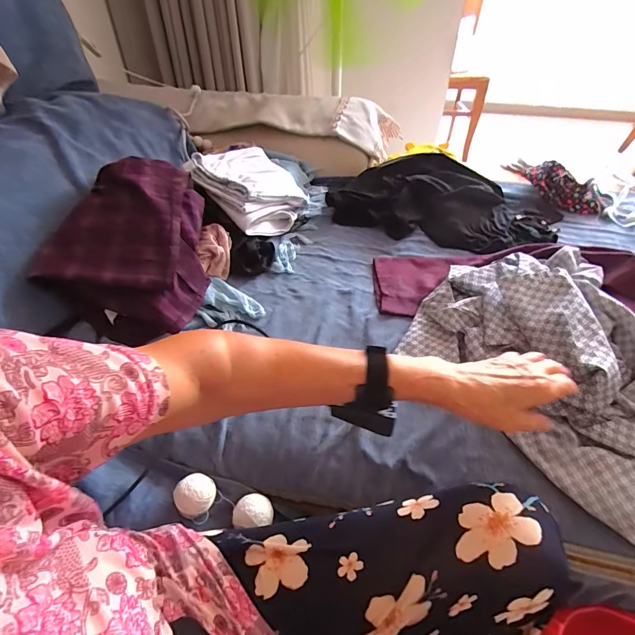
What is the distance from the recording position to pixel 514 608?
0.31 metres

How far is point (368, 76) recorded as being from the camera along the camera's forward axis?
136.7cm

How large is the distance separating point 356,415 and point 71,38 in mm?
1006

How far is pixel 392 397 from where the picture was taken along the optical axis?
359 millimetres

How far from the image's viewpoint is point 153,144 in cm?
84.7

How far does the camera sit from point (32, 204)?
0.60 metres

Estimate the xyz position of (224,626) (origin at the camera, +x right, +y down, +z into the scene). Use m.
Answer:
(-0.079, 0.261, 0.320)

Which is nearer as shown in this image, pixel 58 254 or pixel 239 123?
pixel 58 254

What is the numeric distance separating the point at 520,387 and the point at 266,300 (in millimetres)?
440

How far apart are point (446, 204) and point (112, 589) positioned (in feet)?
2.68

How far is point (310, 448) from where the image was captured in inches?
18.82

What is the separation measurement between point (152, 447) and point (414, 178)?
0.75 metres

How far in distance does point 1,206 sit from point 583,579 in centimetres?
91.2

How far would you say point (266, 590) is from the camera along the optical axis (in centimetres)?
33.2

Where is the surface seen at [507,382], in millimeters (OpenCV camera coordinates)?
(176, 60, 349)

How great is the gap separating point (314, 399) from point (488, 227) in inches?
23.99

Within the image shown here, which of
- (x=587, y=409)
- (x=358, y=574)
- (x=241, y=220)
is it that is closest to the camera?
(x=358, y=574)

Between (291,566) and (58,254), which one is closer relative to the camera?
(291,566)

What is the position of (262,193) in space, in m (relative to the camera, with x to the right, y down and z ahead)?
(-0.107, -0.243, 0.741)

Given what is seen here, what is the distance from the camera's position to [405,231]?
31.71 inches

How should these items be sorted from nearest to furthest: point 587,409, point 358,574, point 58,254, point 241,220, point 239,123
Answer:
point 358,574
point 587,409
point 58,254
point 241,220
point 239,123

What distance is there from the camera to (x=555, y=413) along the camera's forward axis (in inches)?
18.22

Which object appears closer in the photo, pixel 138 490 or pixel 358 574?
pixel 358 574
